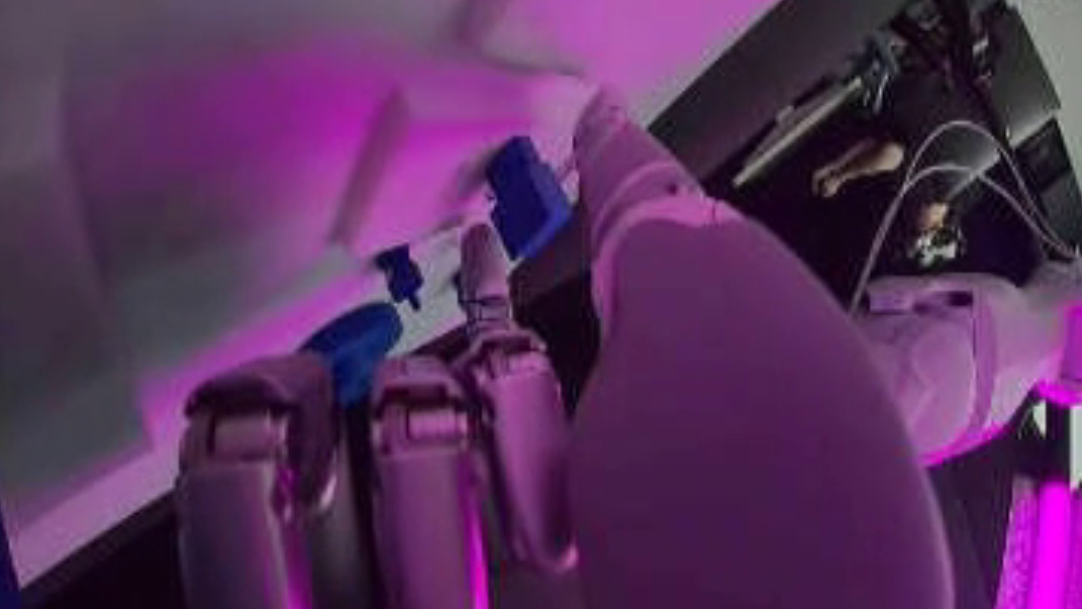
<question>Would you mind estimating how wide the blue block at (528,210) is? Roughly is fine. Use a full sentence.</question>
<answer>The blue block at (528,210) measures 0.02 m across.</answer>
<question>Checking: how far is the blue block at (528,210) from my camera right now? Roughly is fine. Use a full sentence.</question>
<answer>The blue block at (528,210) lies at roughly 0.12 m from the camera.</answer>
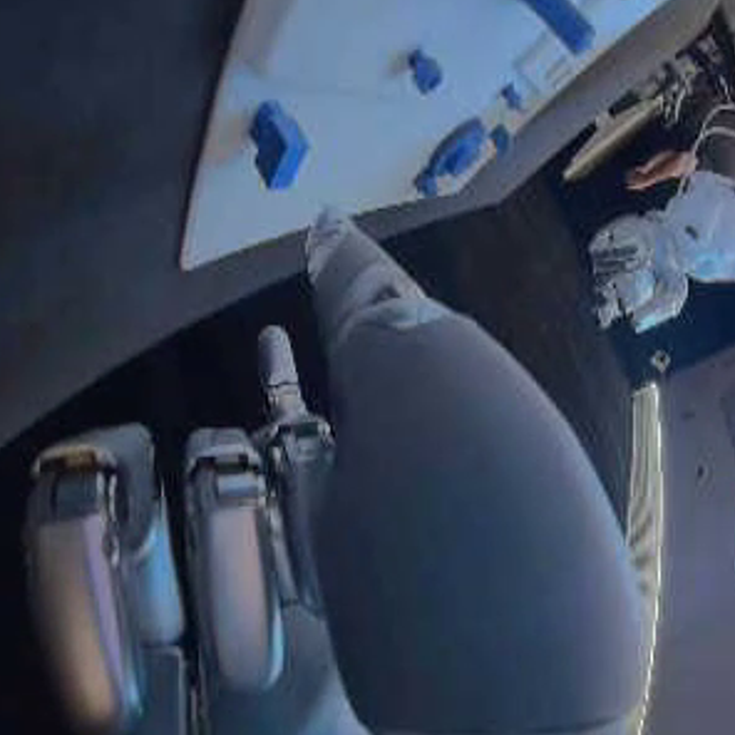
<question>Checking: how far is the blue block at (279,142) from my camera right now? Roughly is fine. Use a full sentence.</question>
<answer>The blue block at (279,142) lies at roughly 0.11 m from the camera.</answer>
